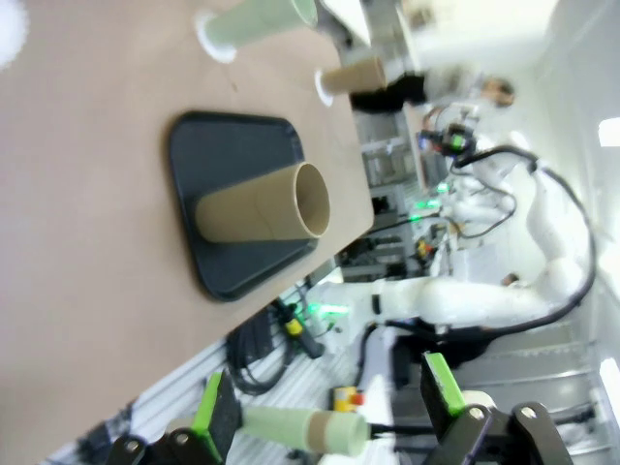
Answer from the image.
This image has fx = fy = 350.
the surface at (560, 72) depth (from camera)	310.5 cm
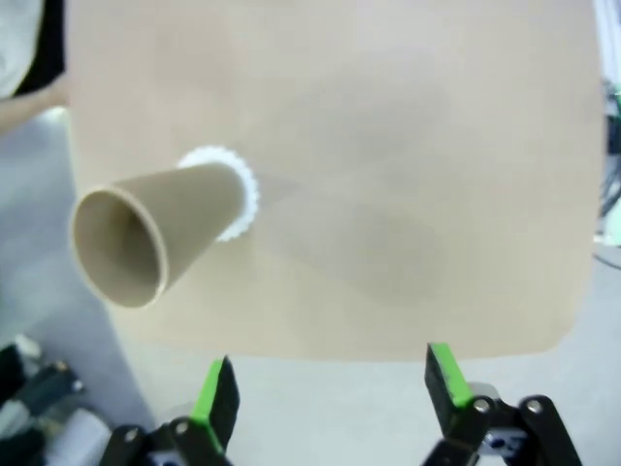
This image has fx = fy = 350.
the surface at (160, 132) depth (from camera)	33.5 cm
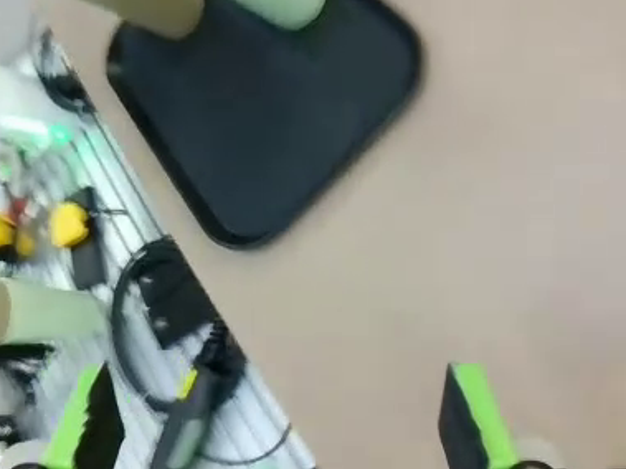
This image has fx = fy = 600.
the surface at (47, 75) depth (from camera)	89.5 cm
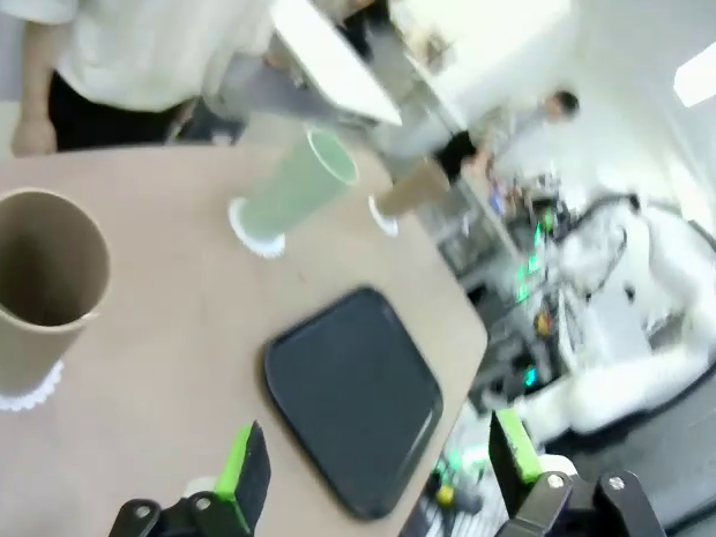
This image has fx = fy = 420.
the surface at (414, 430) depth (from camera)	62.1 cm
